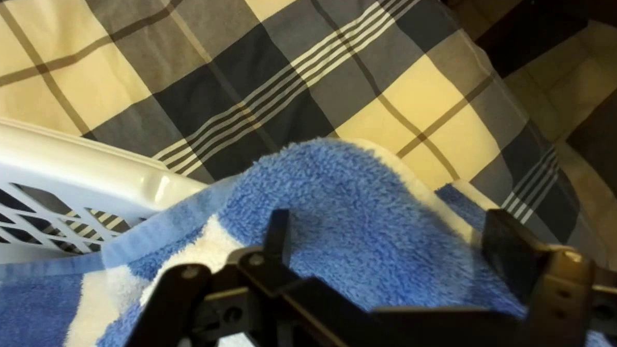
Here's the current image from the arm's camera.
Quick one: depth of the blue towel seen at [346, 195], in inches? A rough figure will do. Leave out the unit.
6

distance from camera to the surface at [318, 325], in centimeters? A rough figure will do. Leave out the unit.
8

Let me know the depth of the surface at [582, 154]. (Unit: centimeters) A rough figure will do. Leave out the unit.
137

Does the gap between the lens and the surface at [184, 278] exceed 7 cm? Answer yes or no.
Yes

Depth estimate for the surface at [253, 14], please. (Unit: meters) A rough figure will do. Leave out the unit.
0.44

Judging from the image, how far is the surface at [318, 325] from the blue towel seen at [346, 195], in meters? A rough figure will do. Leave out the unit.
0.07

